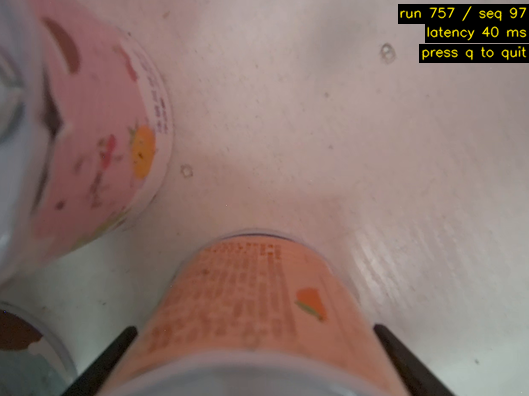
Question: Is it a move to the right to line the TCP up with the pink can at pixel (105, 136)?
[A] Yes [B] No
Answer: [B] No

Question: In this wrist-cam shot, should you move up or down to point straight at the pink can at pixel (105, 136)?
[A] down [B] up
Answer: [B] up

